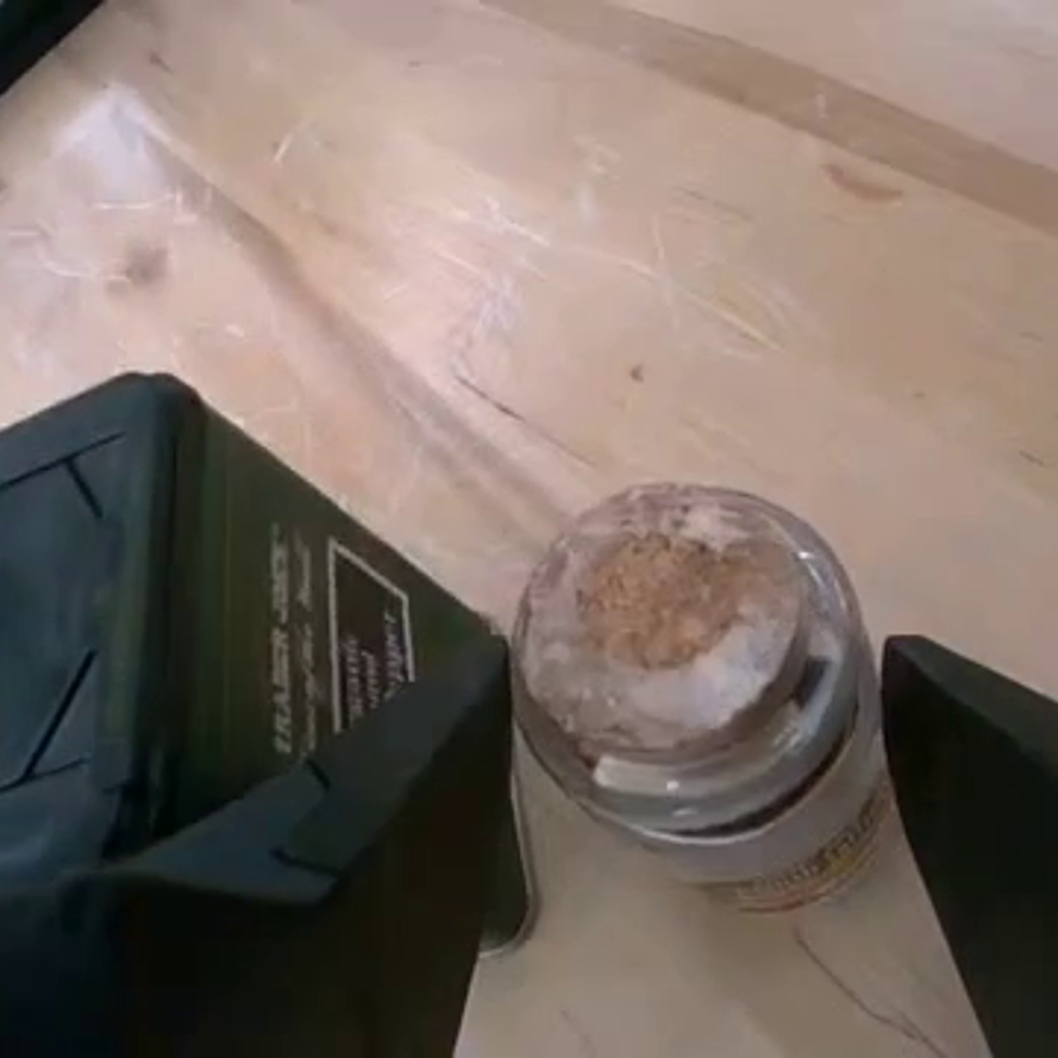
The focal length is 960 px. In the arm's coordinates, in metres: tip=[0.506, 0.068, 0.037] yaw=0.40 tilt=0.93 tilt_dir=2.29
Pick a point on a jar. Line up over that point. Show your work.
Jar: at (695, 659)
Spot straight below the gripper: (706, 691)
Error right in the picture ≈ 0.005 m
Error up in the picture ≈ -0.002 m
Picture right, in the arm's axes = (cos(yaw), sin(yaw)) = (cos(0.40), sin(0.40)) = (0.921, 0.389)
Picture up, in the arm's axes = (-sin(yaw), cos(yaw)) = (-0.389, 0.921)
Move = error right × picture right + error up × picture up = 0.005 × (0.921, 0.389) + (-0.002) × (-0.389, 0.921) = (0.005, 0.000) m
Goal = tip + move = (0.506, 0.068) + (0.005, 0.000) = (0.511, 0.068) m
Length of the move = √(0.005² + 0.000²) = 0.005 m
Lined up before the move (within 0.02 m)? 0.005 < 0.02, so yes
